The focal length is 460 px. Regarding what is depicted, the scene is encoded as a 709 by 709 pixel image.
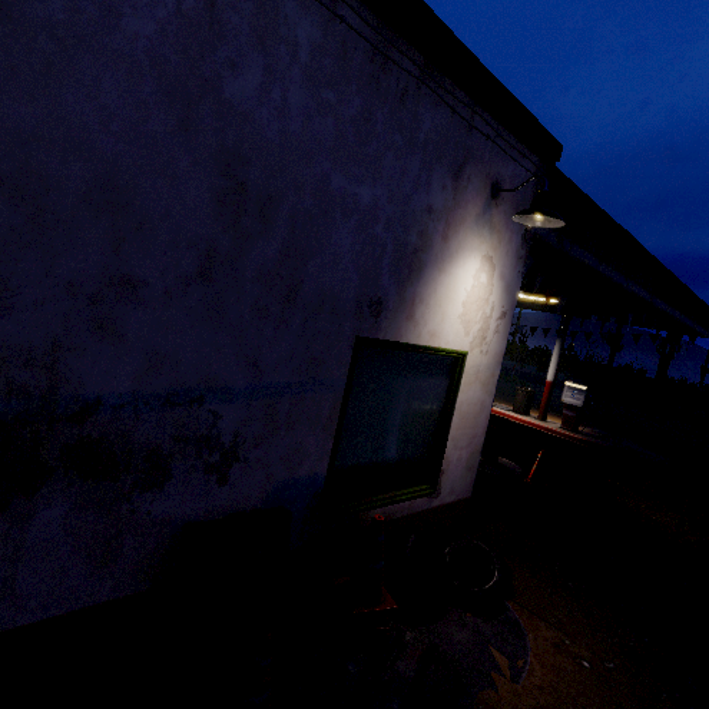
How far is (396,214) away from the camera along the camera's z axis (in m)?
3.70

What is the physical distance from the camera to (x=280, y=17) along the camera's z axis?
2585 mm

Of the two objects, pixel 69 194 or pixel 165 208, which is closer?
pixel 69 194

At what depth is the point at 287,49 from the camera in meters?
2.67

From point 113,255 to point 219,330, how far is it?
2.51 feet

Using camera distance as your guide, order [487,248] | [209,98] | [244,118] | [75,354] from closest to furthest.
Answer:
[75,354], [209,98], [244,118], [487,248]

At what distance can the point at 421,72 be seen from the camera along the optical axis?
3.54 meters

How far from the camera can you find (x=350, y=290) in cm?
353

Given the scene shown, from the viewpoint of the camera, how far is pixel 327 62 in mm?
2894

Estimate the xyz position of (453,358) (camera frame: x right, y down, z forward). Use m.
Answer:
(1.03, 0.03, 4.93)

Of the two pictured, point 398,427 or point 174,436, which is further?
point 398,427

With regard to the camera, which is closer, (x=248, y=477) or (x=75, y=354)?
(x=75, y=354)

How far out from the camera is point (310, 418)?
3.55 metres

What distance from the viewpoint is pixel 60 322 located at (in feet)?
7.07

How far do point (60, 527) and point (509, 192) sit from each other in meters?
4.83

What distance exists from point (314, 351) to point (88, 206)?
5.84 feet

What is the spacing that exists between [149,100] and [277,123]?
798 mm

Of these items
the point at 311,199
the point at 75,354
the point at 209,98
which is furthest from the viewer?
the point at 311,199

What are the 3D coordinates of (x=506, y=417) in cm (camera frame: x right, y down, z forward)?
(517, 211, 1633)

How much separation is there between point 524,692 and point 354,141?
14.9 feet

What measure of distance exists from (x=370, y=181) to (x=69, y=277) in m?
2.19

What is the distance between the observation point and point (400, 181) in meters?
3.65

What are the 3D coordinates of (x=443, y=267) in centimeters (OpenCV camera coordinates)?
(83, -83, 434)
